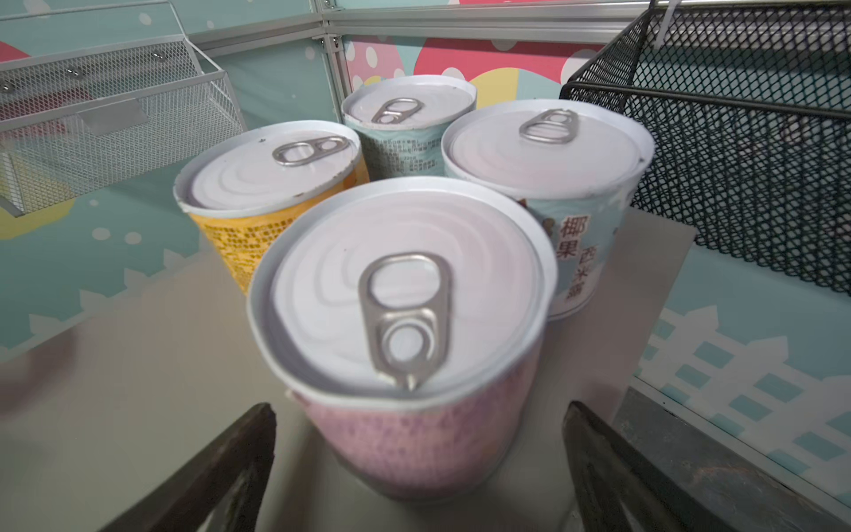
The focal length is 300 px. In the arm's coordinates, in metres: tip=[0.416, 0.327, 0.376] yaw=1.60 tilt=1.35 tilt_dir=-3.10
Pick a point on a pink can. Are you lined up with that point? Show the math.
Pink can: pixel (403, 287)
Going straight down, the gripper lands at: (415, 424)
Error right in the picture ~ 0.000 m
Error up in the picture ~ 0.009 m
Picture right, in the arm's axes = (cos(yaw), sin(yaw)) = (cos(1.60), sin(1.60)) = (-0.029, 1.000)
Picture up, in the arm's axes = (-sin(yaw), cos(yaw)) = (-1.000, -0.029)
Move = error right * picture right + error up * picture up = 0.000 * (-0.029, 1.000) + 0.009 * (-1.000, -0.029) = (-0.009, 0.000) m
Goal = tip + move = (0.416, 0.327) + (-0.009, 0.000) = (0.407, 0.327) m
Distance to move = sqrt((-0.009)**2 + 0.000**2) = 0.009 m
Lined up (within 0.02 m)? 0.009 < 0.02, so yes
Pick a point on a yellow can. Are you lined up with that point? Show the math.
Yellow can: pixel (249, 185)
Going straight down, the gripper lands at: (415, 424)
Error right in the picture ~ -0.061 m
Error up in the picture ~ 0.066 m
Picture right, in the arm's axes = (cos(yaw), sin(yaw)) = (cos(1.60), sin(1.60)) = (-0.029, 1.000)
Picture up, in the arm's axes = (-sin(yaw), cos(yaw)) = (-1.000, -0.029)
Move = error right * picture right + error up * picture up = -0.061 * (-0.029, 1.000) + 0.066 * (-1.000, -0.029) = (-0.064, -0.063) m
Goal = tip + move = (0.416, 0.327) + (-0.064, -0.063) = (0.352, 0.264) m
Distance to move = sqrt((-0.064)**2 + (-0.063)**2) = 0.090 m
Lined up (within 0.02 m)? 0.090 >= 0.02, so no
